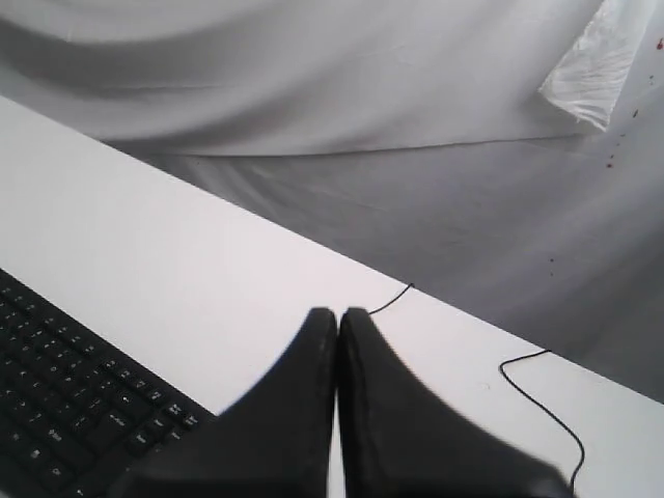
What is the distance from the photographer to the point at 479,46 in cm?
101.9

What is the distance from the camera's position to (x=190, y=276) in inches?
25.65

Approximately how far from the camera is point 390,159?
3.883ft

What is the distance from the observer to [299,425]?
6.7 centimetres

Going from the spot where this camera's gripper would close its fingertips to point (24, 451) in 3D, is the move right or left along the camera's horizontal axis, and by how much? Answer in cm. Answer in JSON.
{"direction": "left", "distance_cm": 23.7}

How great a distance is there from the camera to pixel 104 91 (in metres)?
1.395

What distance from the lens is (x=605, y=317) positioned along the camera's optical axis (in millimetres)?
1133

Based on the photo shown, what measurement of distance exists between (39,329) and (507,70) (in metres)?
0.915

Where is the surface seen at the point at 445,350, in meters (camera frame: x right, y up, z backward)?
(0.142, -0.152, -0.635)

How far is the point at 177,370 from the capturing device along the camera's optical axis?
1.709 feet

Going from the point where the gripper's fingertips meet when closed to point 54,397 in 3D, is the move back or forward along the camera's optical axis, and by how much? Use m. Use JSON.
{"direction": "forward", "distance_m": 0.317}

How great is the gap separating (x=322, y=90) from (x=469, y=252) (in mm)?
507

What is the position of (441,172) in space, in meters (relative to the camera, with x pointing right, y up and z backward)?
(0.249, 0.124, -1.153)

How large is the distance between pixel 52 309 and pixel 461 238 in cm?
89.1

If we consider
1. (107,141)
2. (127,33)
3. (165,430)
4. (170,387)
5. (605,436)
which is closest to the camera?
(165,430)

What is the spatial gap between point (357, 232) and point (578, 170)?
1.691 ft

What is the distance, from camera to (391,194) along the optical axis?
121.7 cm

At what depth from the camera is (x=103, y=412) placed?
0.436 meters

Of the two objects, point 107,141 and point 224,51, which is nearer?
point 224,51

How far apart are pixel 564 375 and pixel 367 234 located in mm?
690

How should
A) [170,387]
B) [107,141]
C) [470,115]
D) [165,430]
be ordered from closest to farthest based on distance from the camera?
[165,430]
[170,387]
[470,115]
[107,141]

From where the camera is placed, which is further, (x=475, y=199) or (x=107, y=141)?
(x=107, y=141)

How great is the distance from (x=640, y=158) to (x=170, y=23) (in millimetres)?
1056

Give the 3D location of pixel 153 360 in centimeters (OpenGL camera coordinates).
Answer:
(-18.1, -13.5, -52.4)

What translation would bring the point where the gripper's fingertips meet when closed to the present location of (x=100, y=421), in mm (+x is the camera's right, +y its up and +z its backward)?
(-193, -127, -308)

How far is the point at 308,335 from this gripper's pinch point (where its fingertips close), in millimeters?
24

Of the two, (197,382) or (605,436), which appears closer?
(197,382)
